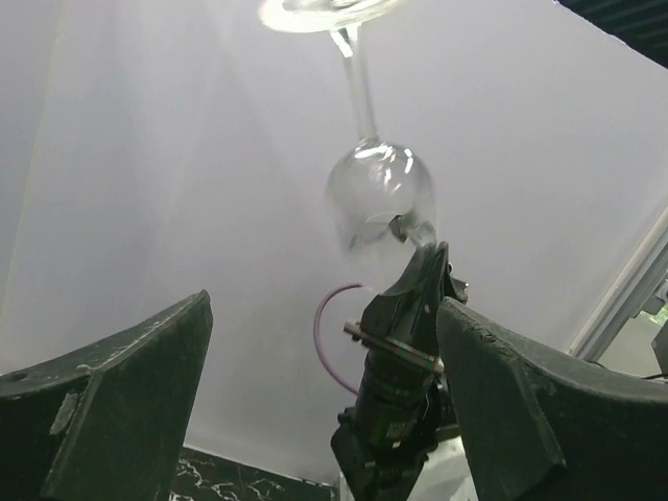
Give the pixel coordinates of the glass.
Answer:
(378, 192)

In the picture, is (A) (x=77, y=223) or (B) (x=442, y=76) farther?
(A) (x=77, y=223)

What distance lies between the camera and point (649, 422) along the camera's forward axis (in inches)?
1.97

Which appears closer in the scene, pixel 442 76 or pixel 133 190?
pixel 442 76

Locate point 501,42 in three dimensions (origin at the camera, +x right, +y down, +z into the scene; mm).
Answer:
(262, -316, 605)

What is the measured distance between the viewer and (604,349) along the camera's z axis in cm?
77.6

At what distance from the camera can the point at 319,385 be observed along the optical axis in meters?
0.798

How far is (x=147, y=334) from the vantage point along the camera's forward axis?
3.99 inches

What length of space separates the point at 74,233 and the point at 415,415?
65.8 cm

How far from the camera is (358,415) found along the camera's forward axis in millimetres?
371

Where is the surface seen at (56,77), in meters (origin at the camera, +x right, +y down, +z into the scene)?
(-0.423, -0.276, 0.634)

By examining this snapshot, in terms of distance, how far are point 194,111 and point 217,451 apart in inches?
25.34

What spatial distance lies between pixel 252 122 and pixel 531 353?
0.622 m

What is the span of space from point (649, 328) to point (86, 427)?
962 millimetres

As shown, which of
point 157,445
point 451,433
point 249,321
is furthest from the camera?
point 249,321

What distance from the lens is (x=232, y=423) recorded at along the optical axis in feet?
2.693

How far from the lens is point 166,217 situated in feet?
2.300

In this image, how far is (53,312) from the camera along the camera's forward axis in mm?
758
